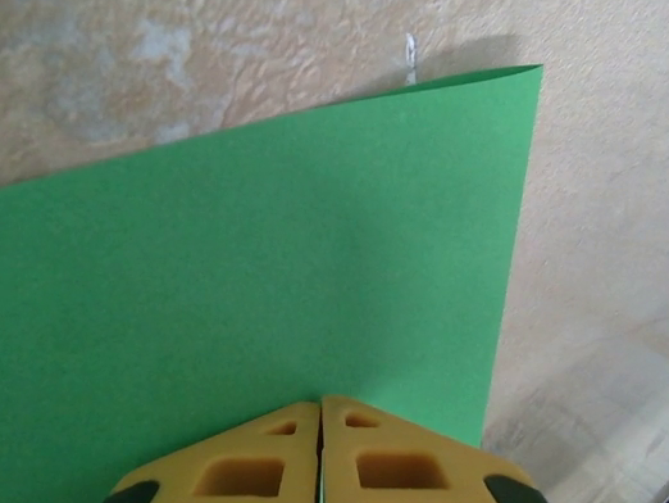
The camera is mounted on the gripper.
I'm trying to tell which is farther from the camera, the spot at pixel <542, 198> or the spot at pixel <264, 249>.

the spot at pixel <542, 198>

Where along the depth axis is the spot at pixel <415, 243>, counting from the camera?

about 3.5 inches

Where along the depth axis is the spot at pixel <644, 152>, counting from the camera?

about 5.2 inches

What distance separates the spot at pixel <186, 316> from the camera?

about 2.6 inches

